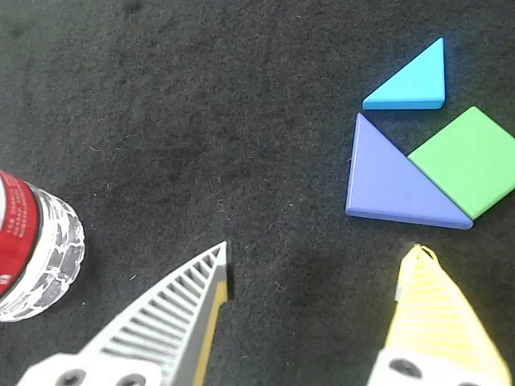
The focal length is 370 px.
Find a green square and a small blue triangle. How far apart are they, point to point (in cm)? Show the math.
Green square: pixel (471, 161), depth ≈ 14.3 cm
Small blue triangle: pixel (414, 80), depth ≈ 16.2 cm
Gap across the image ≈ 3.9 cm
Depth gap = 16.2 - 14.3 = 1.9 cm
Total distance = √(gap across the image² + depth gap²) = √(3.9² + 1.9²) = 4.3 cm
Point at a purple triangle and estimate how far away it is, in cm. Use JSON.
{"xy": [386, 185], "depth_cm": 14.7}
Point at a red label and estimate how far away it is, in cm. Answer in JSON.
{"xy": [14, 236], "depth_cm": 13.3}
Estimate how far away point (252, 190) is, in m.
0.17
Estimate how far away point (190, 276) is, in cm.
11.0
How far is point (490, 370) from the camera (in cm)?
7.3
